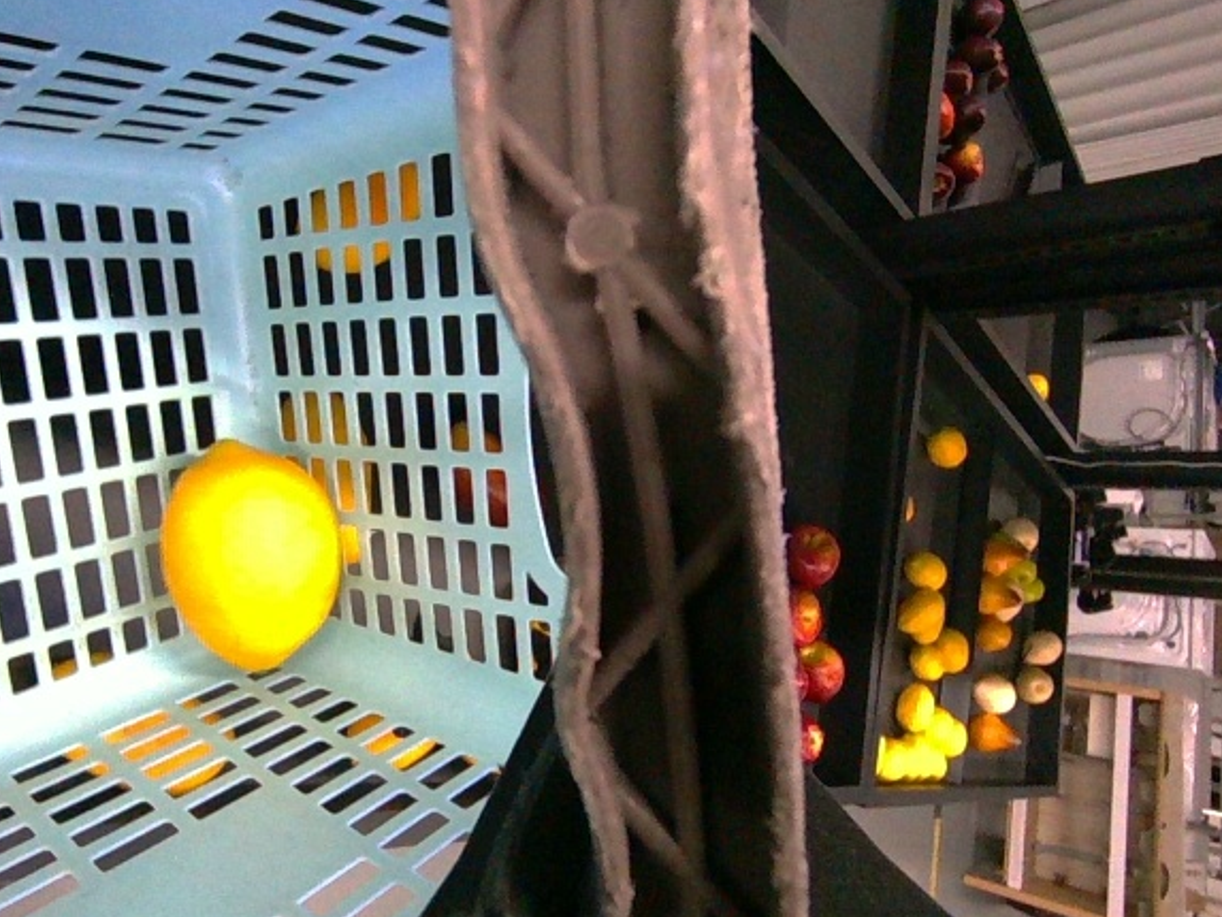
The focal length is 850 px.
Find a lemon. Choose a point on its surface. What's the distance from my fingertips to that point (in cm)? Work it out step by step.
Where the fingertips would meet: pixel (631, 643), depth ≈ 10.2 cm
Lemon: pixel (250, 557), depth ≈ 30.1 cm
Forward = object depth - fingertip depth = 30.1 - 10.2 = 19.9 cm
Right of the fingertips ≈ -11.5 cm
Down from the fingertips ≈ 0.6 cm
Straight-line distance = √(forward² + right² + down²) = √(19.9² + (-11.5)² + 0.6²) = 23.0 cm
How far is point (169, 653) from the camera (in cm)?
33.1
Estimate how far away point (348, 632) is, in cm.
34.2
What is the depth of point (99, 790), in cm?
27.6
